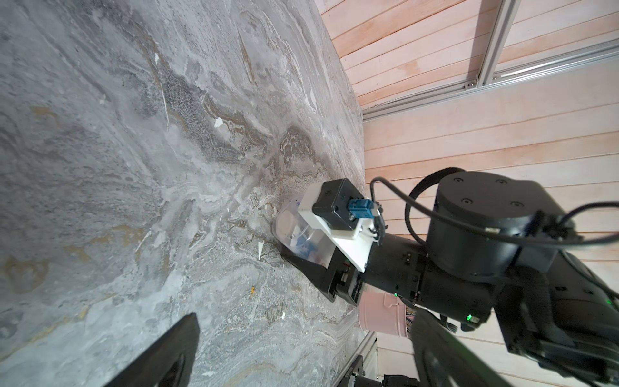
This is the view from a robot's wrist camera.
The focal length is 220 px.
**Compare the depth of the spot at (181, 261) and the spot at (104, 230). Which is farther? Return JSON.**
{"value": "spot at (181, 261)"}

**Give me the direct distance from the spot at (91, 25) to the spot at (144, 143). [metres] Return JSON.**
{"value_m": 0.067}

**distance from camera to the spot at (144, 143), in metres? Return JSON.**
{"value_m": 0.151}

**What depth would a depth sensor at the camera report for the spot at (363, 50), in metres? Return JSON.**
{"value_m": 0.604}

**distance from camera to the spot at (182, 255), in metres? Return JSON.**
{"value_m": 0.168}

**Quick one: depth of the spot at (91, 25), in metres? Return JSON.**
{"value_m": 0.130}

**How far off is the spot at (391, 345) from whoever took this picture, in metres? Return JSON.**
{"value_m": 0.719}

